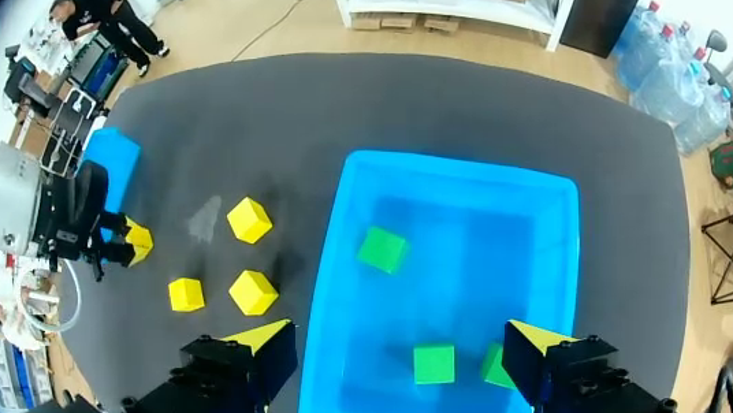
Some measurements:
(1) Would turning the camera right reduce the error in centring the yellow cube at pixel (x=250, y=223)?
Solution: no
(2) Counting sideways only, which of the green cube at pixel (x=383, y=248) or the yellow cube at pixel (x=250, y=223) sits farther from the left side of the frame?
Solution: the green cube
